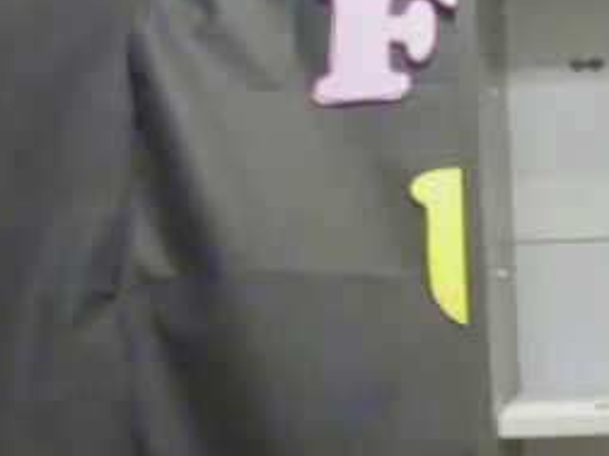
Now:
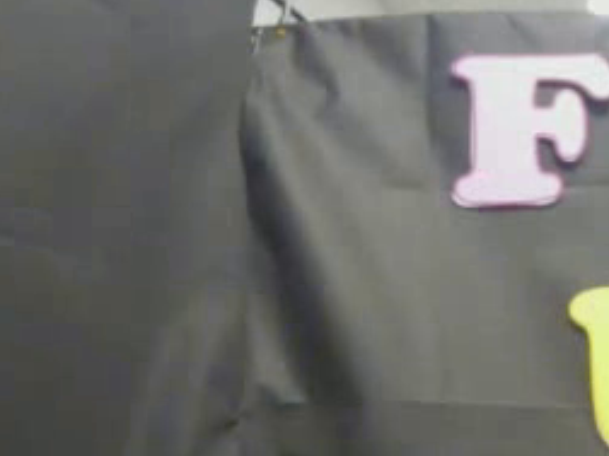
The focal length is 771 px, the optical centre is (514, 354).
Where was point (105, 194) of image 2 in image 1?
[4, 107]
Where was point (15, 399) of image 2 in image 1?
out of view
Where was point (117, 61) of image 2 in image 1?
out of view
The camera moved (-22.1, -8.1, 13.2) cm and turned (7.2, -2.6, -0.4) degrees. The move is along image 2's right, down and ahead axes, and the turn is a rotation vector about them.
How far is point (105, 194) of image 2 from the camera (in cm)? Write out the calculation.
Match in image 1: (4, 107)
Lens distortion: too large to triangulate
Estimated depth ≈ 107.5 cm
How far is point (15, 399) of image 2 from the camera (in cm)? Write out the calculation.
Match in image 1: out of view, so can't triangulate
Estimated depth ≈ 87.0 cm
